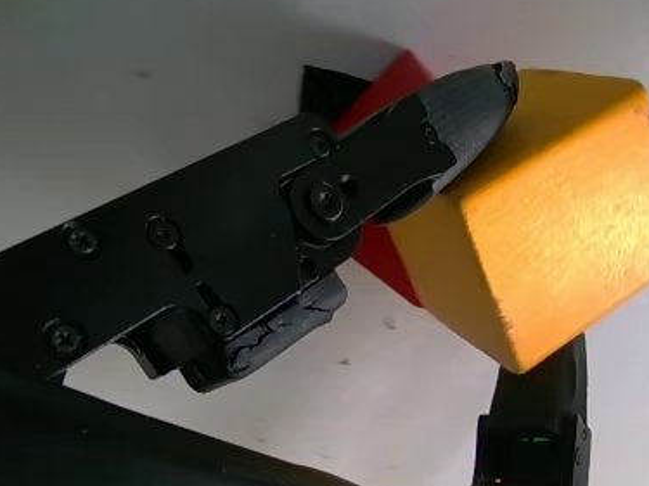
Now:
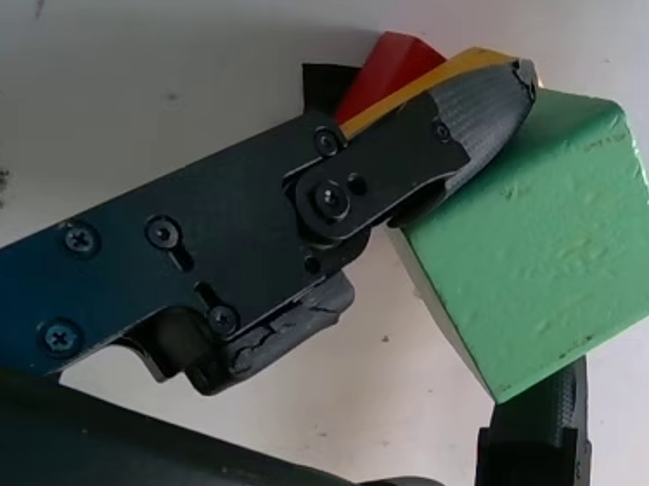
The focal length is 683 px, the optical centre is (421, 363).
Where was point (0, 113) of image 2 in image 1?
out of view
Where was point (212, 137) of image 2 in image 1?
[183, 129]
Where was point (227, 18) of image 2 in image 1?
[221, 0]
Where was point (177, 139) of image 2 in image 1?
[142, 124]
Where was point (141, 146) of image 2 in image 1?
[98, 124]
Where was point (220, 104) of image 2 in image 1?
[198, 95]
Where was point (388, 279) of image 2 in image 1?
[358, 303]
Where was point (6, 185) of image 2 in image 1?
out of view
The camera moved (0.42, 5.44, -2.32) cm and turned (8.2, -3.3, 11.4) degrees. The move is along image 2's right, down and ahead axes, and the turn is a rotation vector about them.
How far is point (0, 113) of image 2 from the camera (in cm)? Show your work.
Match in image 1: out of view, so can't triangulate
Estimated depth ≈ 22.5 cm
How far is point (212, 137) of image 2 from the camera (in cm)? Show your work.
Match in image 1: (183, 129)
Lens distortion: small
Corrected for the turn = (183, 129) rotated by (-8.2, 3.3, -11.4) degrees = (203, 281)
Parallax in y = 281 - 137 = 144 px
Pixels from centre = 281 - 363 = -82 px
Depth = (focal length × move down - pixels from centre × move ahead) / parallax = (683 × 5.44 - (-82) × (-2.32)) / 144 = (3715.52 - 190.24) / 144 = 3525.28 / 144 = 24.5 cm
